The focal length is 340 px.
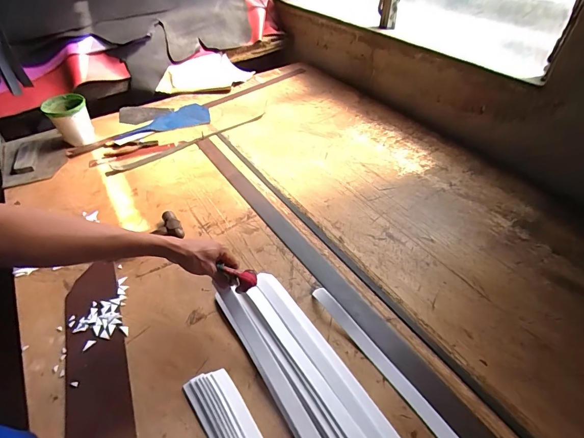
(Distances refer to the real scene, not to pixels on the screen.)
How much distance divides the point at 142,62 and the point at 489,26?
1.20 m

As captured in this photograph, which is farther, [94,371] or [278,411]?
[94,371]

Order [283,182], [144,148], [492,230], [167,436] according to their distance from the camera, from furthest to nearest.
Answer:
[144,148] > [283,182] > [492,230] > [167,436]

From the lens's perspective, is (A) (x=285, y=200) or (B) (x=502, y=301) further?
(A) (x=285, y=200)

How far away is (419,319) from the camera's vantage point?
2.125 ft

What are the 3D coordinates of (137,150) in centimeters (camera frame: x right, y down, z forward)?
(-49.8, -22.1, 109.4)

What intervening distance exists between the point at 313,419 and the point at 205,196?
1.986ft

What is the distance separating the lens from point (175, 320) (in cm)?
65.9

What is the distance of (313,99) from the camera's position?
1295 millimetres

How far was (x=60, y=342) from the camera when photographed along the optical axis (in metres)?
0.64

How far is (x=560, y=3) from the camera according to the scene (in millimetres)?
789

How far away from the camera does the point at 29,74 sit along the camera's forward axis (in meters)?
1.22

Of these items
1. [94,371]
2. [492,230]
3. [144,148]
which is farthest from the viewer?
[144,148]

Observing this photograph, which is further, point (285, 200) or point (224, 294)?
point (285, 200)

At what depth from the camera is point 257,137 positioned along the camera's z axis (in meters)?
1.14

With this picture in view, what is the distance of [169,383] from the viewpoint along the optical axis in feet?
1.88

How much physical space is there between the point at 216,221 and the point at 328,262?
0.30 meters

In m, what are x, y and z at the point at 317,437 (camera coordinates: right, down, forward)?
(0.038, 0.328, 0.509)

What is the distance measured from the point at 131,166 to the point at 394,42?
3.050ft

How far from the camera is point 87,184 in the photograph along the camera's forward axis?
968 mm

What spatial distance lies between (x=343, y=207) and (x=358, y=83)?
0.66 m

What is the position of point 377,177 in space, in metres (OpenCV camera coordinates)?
(0.241, -0.117, 0.953)

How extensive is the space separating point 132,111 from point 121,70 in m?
0.19
